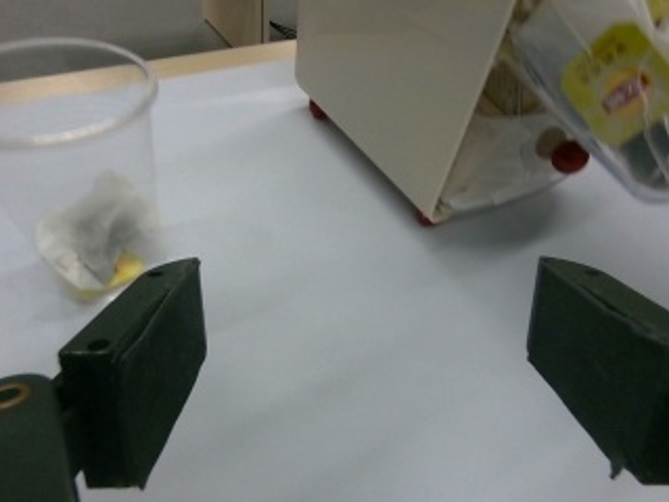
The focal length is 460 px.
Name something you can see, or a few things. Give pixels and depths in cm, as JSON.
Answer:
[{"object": "cup", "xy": [47, 147], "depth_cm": 14.8}]

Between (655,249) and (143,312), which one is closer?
(143,312)

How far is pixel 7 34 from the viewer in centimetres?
173.0

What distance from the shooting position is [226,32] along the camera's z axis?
72.87 inches

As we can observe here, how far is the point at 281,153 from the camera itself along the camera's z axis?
0.978 feet

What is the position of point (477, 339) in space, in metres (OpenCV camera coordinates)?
(0.068, 0.042, 0.217)

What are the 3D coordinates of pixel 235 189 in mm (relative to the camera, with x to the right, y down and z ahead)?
(-59, -36, 268)

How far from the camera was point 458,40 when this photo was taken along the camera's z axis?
7.49 inches

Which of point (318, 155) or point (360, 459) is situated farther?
point (318, 155)

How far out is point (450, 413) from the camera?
7.48 inches

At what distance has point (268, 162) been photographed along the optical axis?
290 mm

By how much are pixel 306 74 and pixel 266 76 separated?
0.07 m

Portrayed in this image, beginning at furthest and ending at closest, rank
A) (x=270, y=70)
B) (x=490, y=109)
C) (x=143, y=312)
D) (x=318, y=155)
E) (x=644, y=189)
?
1. (x=270, y=70)
2. (x=318, y=155)
3. (x=490, y=109)
4. (x=644, y=189)
5. (x=143, y=312)

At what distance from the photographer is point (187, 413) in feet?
0.58

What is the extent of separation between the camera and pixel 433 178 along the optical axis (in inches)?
9.10

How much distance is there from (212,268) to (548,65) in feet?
0.56

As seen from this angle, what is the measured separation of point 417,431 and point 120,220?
0.15 m

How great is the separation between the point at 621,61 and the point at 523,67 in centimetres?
3.4
